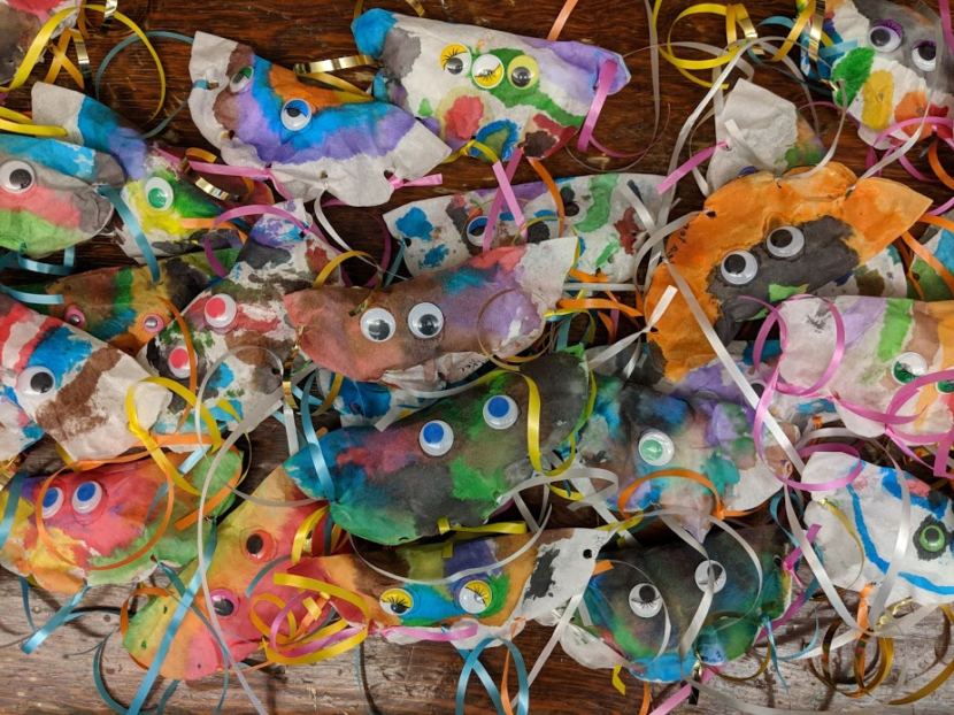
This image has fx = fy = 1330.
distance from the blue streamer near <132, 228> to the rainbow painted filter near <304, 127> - 11.2 centimetres
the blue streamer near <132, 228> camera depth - 75.0 centimetres
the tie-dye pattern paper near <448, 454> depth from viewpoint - 71.1 centimetres
